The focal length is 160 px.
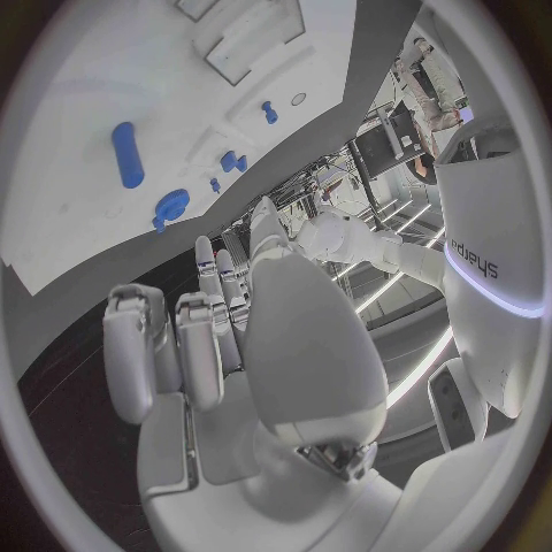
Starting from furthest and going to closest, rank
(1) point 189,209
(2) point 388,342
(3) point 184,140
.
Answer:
(2) point 388,342 → (1) point 189,209 → (3) point 184,140

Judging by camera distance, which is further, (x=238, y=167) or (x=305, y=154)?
(x=305, y=154)

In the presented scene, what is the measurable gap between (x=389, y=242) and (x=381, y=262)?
6.4 centimetres

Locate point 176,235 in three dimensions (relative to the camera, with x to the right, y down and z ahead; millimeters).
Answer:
(-290, -100, 422)

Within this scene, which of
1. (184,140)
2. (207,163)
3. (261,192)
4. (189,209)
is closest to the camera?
(184,140)

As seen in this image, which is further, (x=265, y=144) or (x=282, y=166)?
(x=282, y=166)

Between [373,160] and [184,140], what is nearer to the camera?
[184,140]

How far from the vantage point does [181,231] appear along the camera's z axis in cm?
42.0

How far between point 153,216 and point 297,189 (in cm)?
67.4

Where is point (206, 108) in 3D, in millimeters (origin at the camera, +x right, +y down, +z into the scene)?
(-60, -126, 106)

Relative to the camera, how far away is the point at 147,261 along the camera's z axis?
42.9cm

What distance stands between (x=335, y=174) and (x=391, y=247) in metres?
0.550

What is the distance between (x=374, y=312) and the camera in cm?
321.4

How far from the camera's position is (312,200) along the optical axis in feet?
3.791

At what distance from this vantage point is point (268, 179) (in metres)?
0.497

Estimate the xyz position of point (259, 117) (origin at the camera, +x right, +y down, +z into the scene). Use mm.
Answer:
(-14, -161, 158)

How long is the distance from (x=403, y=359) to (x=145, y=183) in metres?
3.521

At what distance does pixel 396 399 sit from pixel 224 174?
1780 millimetres

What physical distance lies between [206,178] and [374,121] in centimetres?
145.7

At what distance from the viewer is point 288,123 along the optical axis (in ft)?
0.674

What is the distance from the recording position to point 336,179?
891mm

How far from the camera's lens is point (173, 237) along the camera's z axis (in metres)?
0.414

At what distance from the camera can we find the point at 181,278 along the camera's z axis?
978 mm
